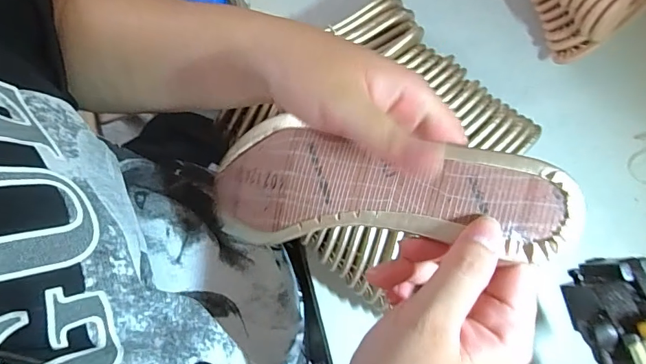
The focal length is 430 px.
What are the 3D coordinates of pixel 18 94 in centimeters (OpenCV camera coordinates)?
(-15.4, -4.4, 22.3)

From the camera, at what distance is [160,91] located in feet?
1.000

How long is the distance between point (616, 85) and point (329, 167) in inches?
15.24

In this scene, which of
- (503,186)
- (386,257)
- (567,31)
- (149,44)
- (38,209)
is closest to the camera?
(38,209)

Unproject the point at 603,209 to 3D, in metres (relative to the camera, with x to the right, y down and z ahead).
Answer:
(0.287, 0.028, 0.439)

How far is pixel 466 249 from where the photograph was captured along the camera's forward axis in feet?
0.657

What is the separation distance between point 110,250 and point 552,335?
40.0 centimetres

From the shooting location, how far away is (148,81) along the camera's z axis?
0.297 m

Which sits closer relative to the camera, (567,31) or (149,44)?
(149,44)

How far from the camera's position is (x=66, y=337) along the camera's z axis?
198 mm

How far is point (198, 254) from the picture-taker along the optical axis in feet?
0.999

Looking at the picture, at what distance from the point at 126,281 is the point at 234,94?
13.4cm

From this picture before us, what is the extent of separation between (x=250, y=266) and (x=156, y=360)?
0.123 meters

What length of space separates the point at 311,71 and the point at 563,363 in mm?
376

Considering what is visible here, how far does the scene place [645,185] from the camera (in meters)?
0.437

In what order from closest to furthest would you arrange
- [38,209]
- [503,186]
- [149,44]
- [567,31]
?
1. [38,209]
2. [503,186]
3. [149,44]
4. [567,31]

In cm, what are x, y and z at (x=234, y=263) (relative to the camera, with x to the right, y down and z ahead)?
(-6.5, 6.0, 32.0)

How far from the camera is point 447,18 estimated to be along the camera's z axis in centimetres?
49.2

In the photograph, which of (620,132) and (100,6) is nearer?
(100,6)

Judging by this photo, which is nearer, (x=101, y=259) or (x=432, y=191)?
(x=101, y=259)

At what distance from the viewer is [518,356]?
0.663 feet

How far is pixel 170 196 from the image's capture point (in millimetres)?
318

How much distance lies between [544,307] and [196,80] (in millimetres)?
377
